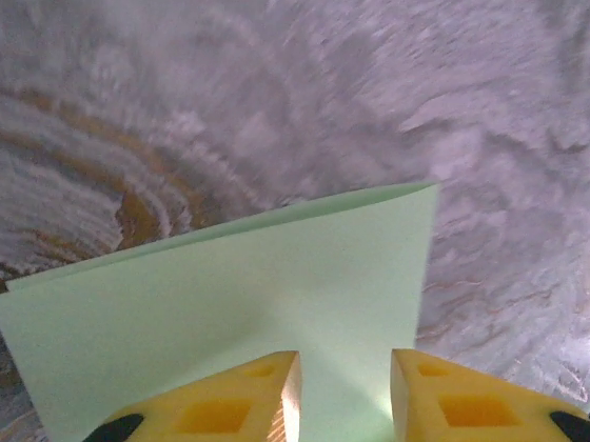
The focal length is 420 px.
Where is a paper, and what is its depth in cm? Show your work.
Location: (317, 279)
Edge pixels: (37, 408), (417, 314)
Size in the image = √((417 − 37)² + (408 − 314)²) = 391 px
True size ≈ 10.7 cm
Distance from the camera = focal length × true size / size in the image = 420 × 10.7 / 391 = 11.5 cm
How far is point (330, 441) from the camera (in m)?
0.139
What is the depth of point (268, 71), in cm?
8.3
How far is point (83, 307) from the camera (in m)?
0.075
